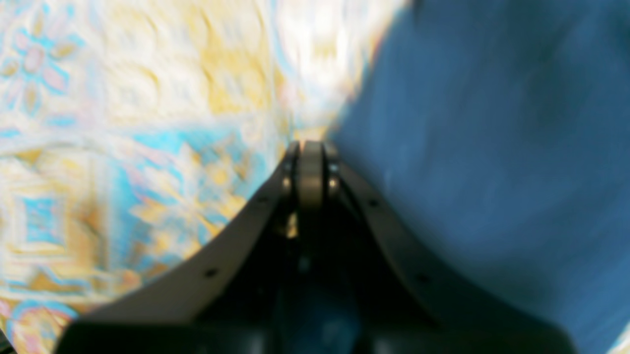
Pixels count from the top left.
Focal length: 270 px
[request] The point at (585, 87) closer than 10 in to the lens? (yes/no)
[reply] Yes
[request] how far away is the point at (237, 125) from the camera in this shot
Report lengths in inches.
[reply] 5.5 in
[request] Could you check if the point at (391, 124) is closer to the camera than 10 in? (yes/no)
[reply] Yes
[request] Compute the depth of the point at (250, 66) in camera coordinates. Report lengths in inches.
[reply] 5.5 in
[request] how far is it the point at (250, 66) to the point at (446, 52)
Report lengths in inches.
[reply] 3.7 in
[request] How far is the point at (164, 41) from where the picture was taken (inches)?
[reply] 5.6 in
